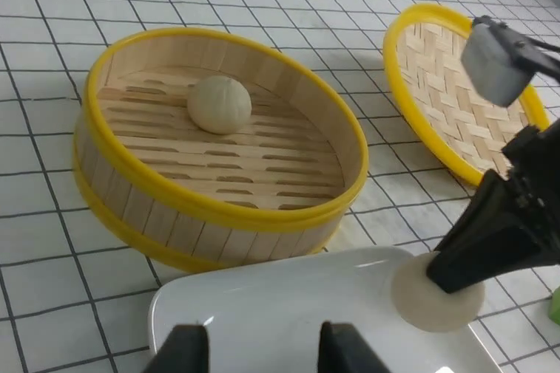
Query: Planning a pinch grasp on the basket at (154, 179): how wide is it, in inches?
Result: Approx. 7.7 inches
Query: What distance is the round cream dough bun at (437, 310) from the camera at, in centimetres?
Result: Approx. 43.9 centimetres
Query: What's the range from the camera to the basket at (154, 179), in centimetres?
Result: Approx. 42.3 centimetres
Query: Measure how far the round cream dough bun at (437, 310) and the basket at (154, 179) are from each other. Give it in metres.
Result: Approx. 0.203 metres
